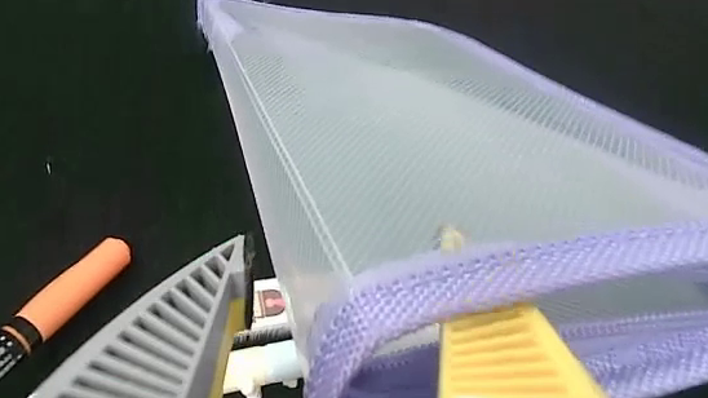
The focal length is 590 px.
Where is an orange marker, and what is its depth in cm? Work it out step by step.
Pixel: (66, 293)
Edge pixels: (4, 326), (29, 353)
Size in pixels = √((29 − 4)² + (353 − 326)²) = 37 px
Actual size ≈ 1.1 cm
Distance from the camera = focal length × actual size ÷ size in pixels = 590 × 1.1 ÷ 37 = 17.5 cm
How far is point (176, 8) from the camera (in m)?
0.314
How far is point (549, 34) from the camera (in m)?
0.335
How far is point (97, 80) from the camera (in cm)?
27.8
